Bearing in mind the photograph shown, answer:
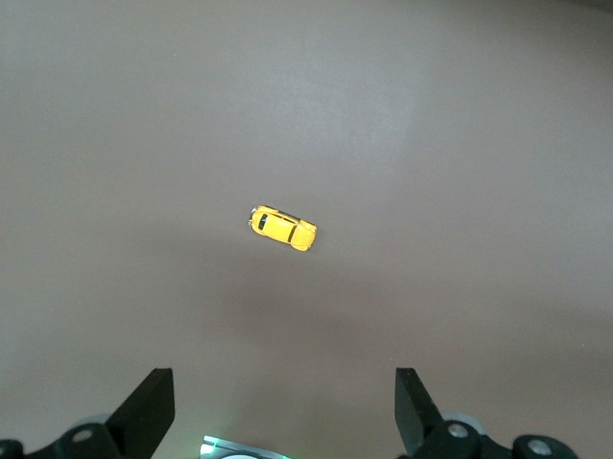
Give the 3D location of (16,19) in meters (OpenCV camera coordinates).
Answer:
(-0.438, -0.318, 0.575)

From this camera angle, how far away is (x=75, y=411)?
2.265 feet

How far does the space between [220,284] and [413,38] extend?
1.641 feet

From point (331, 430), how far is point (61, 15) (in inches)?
32.39

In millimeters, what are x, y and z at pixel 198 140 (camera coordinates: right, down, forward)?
(-173, -142, 602)

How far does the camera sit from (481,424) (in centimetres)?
68.3

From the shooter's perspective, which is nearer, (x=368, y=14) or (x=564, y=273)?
(x=368, y=14)

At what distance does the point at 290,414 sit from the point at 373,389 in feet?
0.526

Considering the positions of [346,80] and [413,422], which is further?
[346,80]

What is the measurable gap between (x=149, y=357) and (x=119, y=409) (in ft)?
2.033

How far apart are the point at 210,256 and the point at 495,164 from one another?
49.0 cm

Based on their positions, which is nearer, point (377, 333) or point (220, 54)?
point (220, 54)

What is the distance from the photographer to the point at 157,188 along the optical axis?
61.7 centimetres

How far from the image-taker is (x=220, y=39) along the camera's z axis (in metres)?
0.574

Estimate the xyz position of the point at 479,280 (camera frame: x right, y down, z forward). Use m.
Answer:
(0.295, 0.087, 0.635)

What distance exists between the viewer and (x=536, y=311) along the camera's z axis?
0.644 metres

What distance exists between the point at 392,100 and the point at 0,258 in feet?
2.312

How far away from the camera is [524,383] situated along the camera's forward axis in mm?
668

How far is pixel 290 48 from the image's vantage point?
0.575m

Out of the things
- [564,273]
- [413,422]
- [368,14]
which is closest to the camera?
[413,422]

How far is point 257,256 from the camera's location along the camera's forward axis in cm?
63.5

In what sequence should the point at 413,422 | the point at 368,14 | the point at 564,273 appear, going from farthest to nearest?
the point at 564,273
the point at 368,14
the point at 413,422

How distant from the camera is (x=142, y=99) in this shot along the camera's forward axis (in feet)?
1.941
